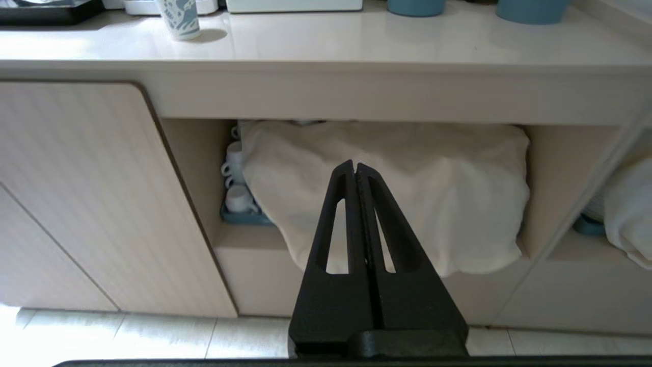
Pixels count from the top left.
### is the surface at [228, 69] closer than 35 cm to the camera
No

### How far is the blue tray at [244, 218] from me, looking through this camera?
89.7 cm

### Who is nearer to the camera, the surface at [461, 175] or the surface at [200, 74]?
The surface at [200, 74]

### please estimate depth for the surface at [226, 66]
51.6 cm

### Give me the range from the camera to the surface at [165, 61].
51.8 cm

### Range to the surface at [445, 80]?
51.3 cm

